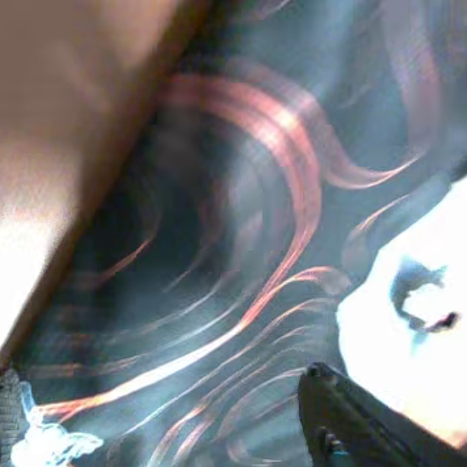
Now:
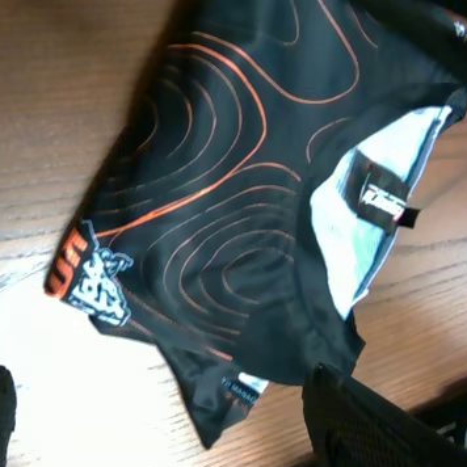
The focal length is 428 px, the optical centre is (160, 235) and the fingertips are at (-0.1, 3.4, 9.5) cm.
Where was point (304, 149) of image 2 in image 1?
[355, 240]
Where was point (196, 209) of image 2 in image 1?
[208, 366]
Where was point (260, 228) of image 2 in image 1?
[292, 368]
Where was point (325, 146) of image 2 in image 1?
[377, 229]
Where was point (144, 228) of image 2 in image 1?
[126, 401]
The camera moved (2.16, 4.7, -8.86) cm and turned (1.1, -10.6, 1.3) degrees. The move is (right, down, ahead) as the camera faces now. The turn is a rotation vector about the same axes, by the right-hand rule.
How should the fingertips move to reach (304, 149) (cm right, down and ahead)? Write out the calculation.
Same point in image 1: (355, 240)
Lens distortion: small
Without the rotation = (355, 240) rotated by (-1.1, 10.6, -1.3) degrees = (461, 243)
Shift in x = 461 − 304 = 157 px
Pixels from centre = 461 − 160 = 301 px
Depth = (focal length × move right − pixels from centre × move ahead) / shift = (428 × 2.16 − 301 × (-8.86)) / 157 = (924.48 − (-2666.86)) / 157 = 3591.34 / 157 = 22.9 cm
Right of the camera = (x − centre x) × depth / focal length = (304 − 160) × 22.9 / 428 = 7.7 cm
Down from the camera = (y − centre y) × depth / focal length = (149 − 235) × 22.9 / 428 = -4.6 cm
From the fingertips = (right, down, depth) − fingertips = (7.7, -4.6, 22.9) − (-0.1, 3.4, 9.5) = (7.8, -8.0, 13.4) cm
Between the fingers? no
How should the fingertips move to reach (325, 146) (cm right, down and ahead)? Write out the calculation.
Same point in image 1: (377, 229)
Lens distortion: small
Without the rotation = (377, 229) rotated by (-1.1, 10.6, -1.3) degrees = (488, 231)
Shift in x = 488 − 325 = 163 px
Pixels from centre = 488 − 160 = 328 px
Depth = (focal length × move right − pixels from centre × move ahead) / shift = (428 × 2.16 − 328 × (-8.86)) / 163 = (924.48 − (-2906.08)) / 163 = 3830.56 / 163 = 23.5 cm
Right of the camera = (x − centre x) × depth / focal length = (325 − 160) × 23.5 / 428 = 9.1 cm
Down from the camera = (y − centre y) × depth / focal length = (146 − 235) × 23.5 / 428 = -4.9 cm
From the fingertips = (right, down, depth) − fingertips = (9.1, -4.9, 23.5) − (-0.1, 3.4, 9.5) = (9.2, -8.3, 14.0) cm
Between the fingers? no
